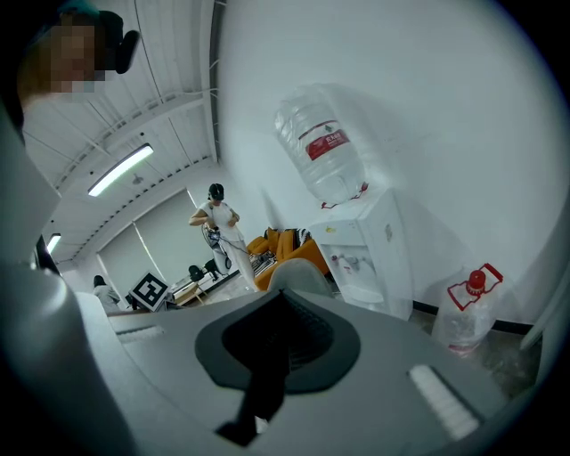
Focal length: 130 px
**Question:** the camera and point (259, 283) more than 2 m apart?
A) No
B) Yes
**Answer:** A)

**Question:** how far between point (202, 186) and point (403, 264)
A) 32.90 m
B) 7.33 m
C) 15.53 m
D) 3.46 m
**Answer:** D)

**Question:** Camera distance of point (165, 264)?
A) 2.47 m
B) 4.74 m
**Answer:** A)

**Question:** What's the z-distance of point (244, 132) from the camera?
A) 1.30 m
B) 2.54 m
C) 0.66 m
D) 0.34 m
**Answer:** A)

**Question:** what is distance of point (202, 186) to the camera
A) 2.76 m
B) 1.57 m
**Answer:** A)

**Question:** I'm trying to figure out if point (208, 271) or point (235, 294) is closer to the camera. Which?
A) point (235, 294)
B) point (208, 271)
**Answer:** A)

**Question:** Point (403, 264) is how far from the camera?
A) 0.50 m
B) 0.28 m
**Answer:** A)

